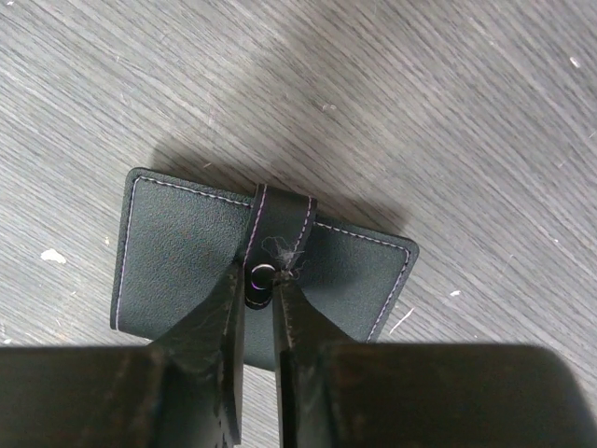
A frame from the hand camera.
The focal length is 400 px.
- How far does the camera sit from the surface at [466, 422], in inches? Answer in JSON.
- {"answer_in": 1.2}
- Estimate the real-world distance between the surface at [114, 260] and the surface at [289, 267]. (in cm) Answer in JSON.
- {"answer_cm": 7.9}
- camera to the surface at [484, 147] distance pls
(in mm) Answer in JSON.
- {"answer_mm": 144}
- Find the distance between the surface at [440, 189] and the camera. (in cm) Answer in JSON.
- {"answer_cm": 15.1}
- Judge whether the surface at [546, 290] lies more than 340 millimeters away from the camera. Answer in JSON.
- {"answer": false}
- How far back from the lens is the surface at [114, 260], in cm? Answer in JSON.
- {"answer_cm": 16.6}
